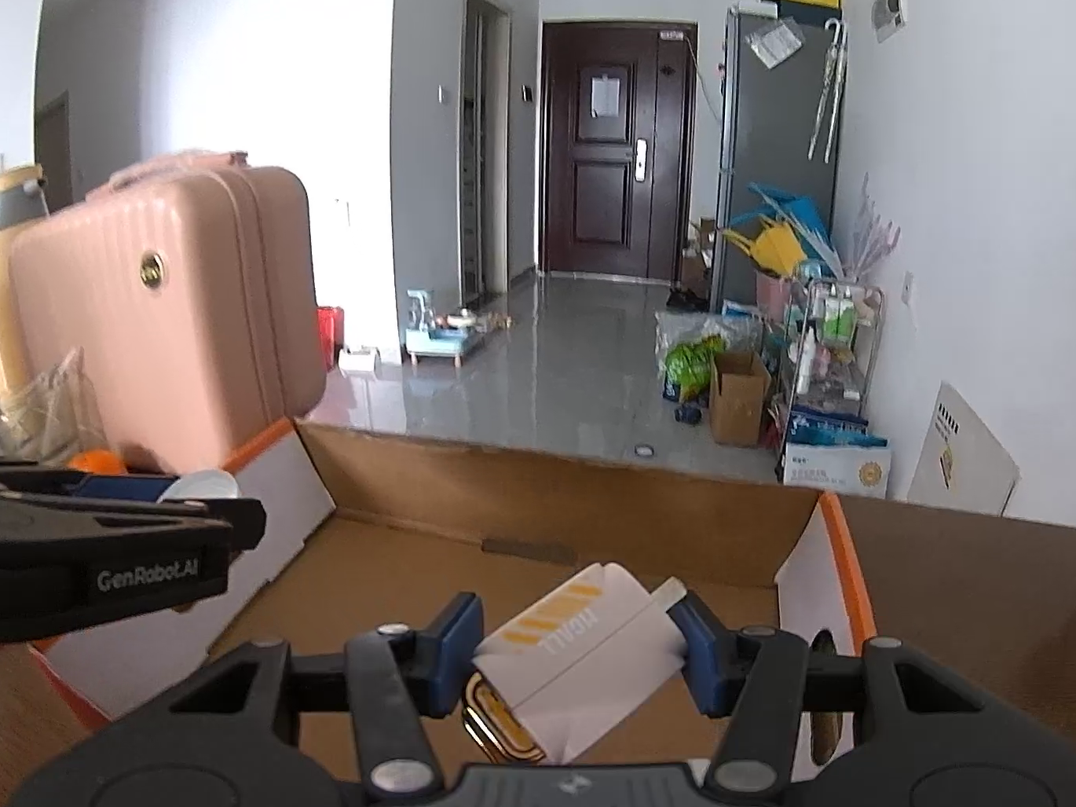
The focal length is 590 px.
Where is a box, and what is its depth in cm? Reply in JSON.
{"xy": [738, 386], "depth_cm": 201.9}
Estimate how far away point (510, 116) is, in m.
3.47
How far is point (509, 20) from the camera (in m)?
3.09
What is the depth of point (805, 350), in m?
1.73
